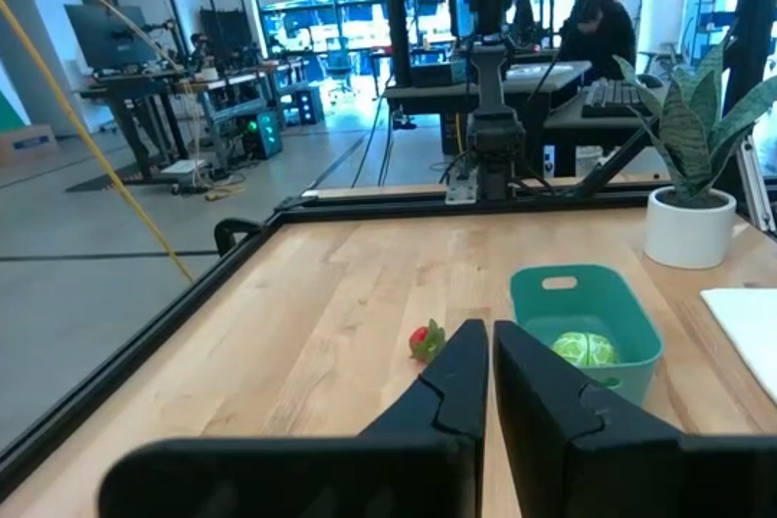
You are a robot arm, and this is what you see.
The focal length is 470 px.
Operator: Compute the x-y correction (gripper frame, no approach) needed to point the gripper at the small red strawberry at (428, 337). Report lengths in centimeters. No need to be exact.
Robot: 3 centimeters to the left, 15 centimeters down
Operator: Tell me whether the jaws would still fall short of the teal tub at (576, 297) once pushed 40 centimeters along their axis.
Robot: no
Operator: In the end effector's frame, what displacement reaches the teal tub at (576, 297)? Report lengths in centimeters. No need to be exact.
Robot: 11 centimeters to the right, 13 centimeters down, 33 centimeters forward
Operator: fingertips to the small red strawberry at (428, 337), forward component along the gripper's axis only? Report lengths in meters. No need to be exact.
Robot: 0.28 meters
